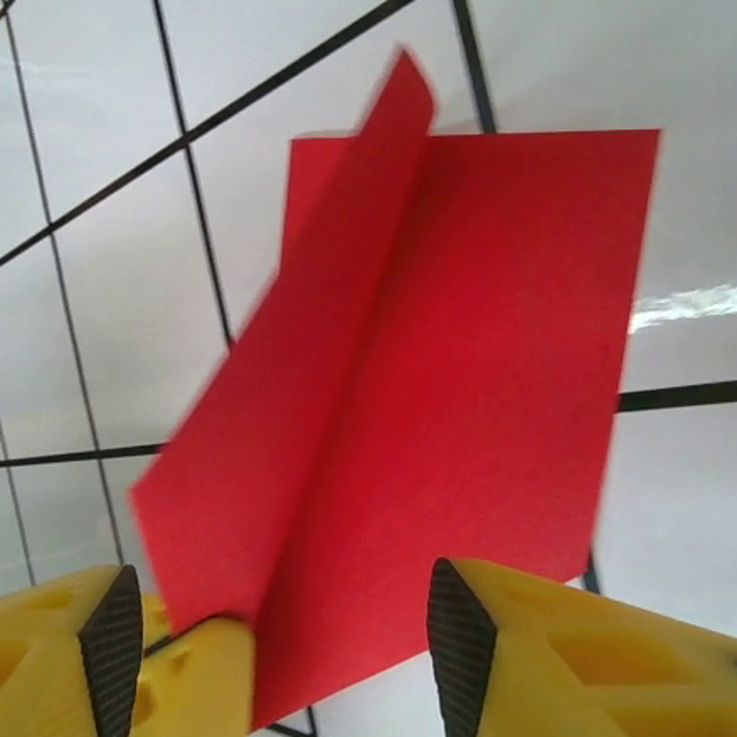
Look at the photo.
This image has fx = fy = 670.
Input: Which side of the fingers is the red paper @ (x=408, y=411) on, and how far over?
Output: 32mm to the right
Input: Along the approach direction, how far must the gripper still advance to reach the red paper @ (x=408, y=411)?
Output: about 76mm
